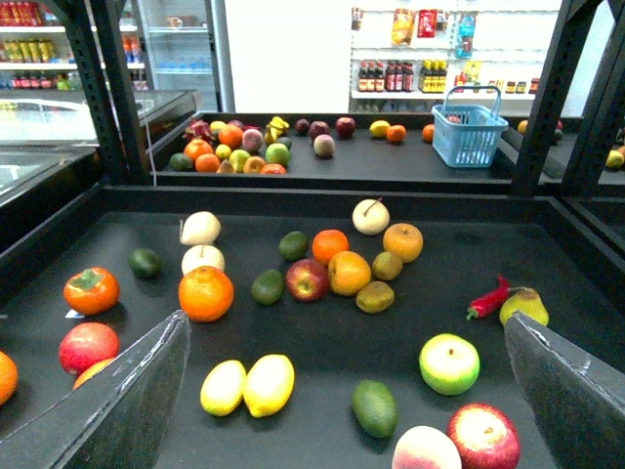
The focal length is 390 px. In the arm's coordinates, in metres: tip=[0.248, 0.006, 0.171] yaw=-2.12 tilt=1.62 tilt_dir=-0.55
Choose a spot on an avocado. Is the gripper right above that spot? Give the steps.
Avocado: at (374, 408)
Where the gripper would land: below the picture
Gap right in the picture ~ 0.061 m
Gap up in the picture ~ 0.262 m
Picture right, in the arm's axes = (cos(yaw), sin(yaw)) = (cos(-2.12), sin(-2.12)) = (-0.522, -0.853)
Picture up, in the arm's axes = (-sin(yaw), cos(yaw)) = (0.853, -0.522)
Move = gap right * picture right + gap up * picture up = 0.061 * (-0.522, -0.853) + 0.262 * (0.853, -0.522) = (0.192, -0.189) m
Target = tip + move = (0.248, 0.006) + (0.192, -0.189) = (0.440, -0.183) m
Length of the move = sqrt(0.192**2 + (-0.189)**2) = 0.269 m
Lined up (within 0.02 m)? 0.269 >= 0.02, so no
